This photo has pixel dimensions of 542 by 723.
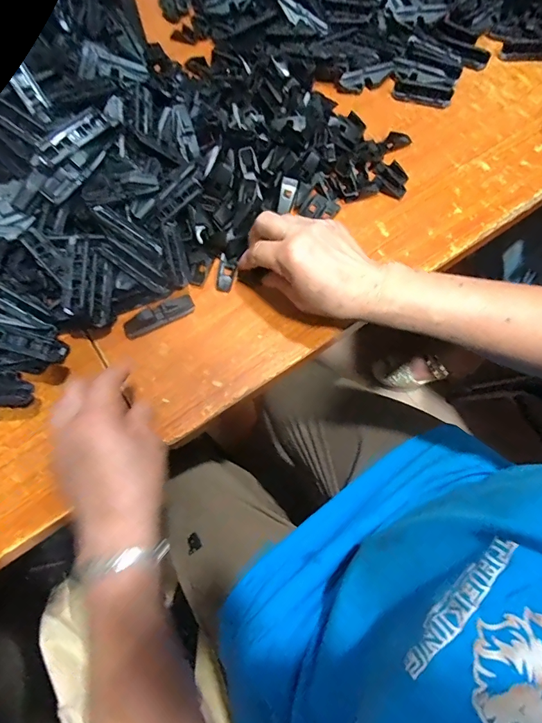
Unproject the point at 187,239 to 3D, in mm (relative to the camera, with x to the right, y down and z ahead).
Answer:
(-89, -131, 430)

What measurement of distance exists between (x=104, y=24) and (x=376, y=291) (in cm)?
43.1

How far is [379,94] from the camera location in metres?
0.532

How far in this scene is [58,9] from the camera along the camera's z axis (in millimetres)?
421

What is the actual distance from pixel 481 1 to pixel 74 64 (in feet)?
1.768

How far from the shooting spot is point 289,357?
0.410m

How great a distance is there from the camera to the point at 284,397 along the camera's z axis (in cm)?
62.9

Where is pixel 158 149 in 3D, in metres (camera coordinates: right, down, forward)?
(-0.120, -0.226, 0.428)

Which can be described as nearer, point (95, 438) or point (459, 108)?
point (95, 438)

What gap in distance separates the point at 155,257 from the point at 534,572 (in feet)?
1.291

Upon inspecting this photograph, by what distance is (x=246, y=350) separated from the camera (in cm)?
41.5

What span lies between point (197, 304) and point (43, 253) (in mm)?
152

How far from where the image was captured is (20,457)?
0.387 metres

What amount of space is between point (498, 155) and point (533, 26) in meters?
0.223

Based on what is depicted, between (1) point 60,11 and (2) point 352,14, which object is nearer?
(1) point 60,11

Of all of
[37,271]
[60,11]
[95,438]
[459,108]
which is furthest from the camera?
[459,108]

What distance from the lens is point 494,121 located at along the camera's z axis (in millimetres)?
509

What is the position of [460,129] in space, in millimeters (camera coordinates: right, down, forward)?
(239, -293, 508)

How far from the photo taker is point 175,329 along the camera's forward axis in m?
0.423

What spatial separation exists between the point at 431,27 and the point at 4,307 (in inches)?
24.77

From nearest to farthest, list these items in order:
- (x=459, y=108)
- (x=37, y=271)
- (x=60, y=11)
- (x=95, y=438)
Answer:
(x=95, y=438), (x=37, y=271), (x=60, y=11), (x=459, y=108)

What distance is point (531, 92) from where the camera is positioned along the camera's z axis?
1.730ft

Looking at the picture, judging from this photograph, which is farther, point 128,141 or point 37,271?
point 128,141
